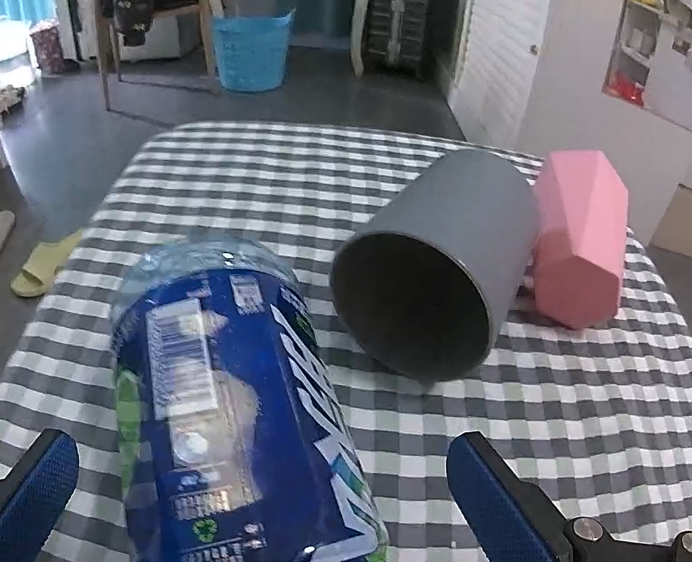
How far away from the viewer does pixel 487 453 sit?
0.098 metres

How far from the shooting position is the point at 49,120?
4.886ft

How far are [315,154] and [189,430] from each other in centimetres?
25.5

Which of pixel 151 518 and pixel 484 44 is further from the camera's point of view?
pixel 484 44

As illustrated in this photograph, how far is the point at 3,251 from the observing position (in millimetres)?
894

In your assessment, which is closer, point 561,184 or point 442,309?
point 442,309

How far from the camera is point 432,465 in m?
0.159

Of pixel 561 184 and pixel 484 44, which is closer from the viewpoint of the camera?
pixel 561 184

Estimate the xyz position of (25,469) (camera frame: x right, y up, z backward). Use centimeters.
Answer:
(-6.6, -4.0, -7.0)

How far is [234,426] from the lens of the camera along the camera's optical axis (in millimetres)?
95

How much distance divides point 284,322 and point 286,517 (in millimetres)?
55

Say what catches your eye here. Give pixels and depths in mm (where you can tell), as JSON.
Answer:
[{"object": "grey cup", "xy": [438, 263]}, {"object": "pink faceted cup", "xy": [579, 239], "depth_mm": 197}, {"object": "blue label", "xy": [236, 428], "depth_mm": 95}, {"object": "checked tablecloth", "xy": [569, 449], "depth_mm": 169}]

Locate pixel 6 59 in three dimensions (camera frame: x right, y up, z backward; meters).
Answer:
(-1.778, 1.289, -1.704)

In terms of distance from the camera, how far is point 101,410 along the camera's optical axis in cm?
15.5

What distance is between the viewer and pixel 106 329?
0.183 m

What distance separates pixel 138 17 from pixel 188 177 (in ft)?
4.421

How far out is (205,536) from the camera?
0.253ft

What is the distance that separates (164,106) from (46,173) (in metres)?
0.586
